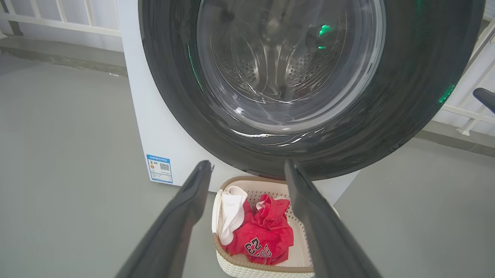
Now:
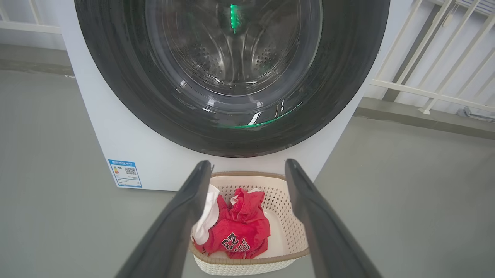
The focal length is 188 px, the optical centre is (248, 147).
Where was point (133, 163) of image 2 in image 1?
[168, 160]
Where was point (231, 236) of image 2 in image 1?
[254, 241]
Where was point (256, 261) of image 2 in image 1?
[276, 269]
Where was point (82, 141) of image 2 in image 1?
[121, 135]
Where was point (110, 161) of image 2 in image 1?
[147, 156]
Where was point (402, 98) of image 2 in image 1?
[440, 116]
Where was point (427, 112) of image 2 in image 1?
[467, 133]
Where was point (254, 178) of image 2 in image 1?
[280, 185]
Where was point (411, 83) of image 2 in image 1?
[450, 101]
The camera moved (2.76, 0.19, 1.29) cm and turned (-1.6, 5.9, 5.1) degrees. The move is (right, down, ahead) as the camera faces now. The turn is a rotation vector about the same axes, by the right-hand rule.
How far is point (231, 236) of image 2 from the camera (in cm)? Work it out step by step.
Same point in image 1: (254, 241)
Lens distortion: small
Corrected for the turn = (254, 241) rotated by (1.6, -5.9, -5.1) degrees = (243, 234)
Disparity in x = 243 - 231 = 12 px
Pixels from centre = 243 - 248 = -5 px
Depth = (focal length * move right - pixels from centre * move ahead) / disparity = (188 * 2.76 - (-5) * 1.29) / 12 = (518.88 - (-6.45)) / 12 = 525.33 / 12 = 43.8 cm
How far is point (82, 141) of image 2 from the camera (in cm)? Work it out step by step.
Same point in image 1: (121, 135)
Lens distortion: too large to triangulate
Estimated depth ~ 62.0 cm
